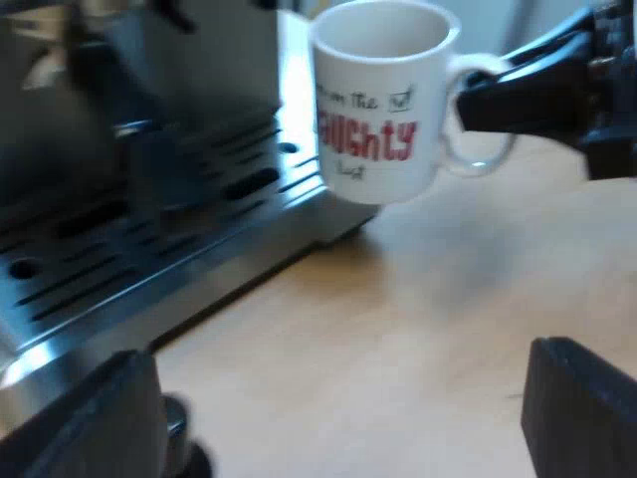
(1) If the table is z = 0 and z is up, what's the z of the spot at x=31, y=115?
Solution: 11.7 cm
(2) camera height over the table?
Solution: 32.5 cm
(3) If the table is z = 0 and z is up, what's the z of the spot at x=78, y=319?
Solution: 5.5 cm
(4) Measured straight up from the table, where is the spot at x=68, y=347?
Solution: 5.3 cm
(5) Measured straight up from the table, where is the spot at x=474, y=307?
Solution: 0.0 cm
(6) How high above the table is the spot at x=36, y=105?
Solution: 12.3 cm
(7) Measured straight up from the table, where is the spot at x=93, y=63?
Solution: 19.8 cm
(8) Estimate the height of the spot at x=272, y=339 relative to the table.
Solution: 0.0 cm
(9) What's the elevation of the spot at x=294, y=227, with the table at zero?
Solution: 4.5 cm
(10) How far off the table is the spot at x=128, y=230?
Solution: 5.6 cm
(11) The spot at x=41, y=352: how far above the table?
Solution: 5.5 cm
